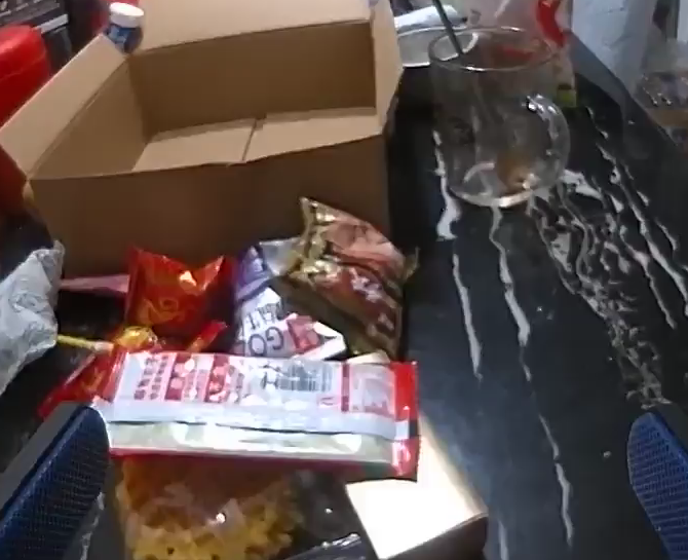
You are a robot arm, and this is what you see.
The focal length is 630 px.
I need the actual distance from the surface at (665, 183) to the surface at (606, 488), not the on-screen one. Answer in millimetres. Straight line: 272 millimetres.
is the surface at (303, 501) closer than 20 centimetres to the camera No
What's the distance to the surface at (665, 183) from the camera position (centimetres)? The camera is 43.2 centimetres from the surface at (665, 183).
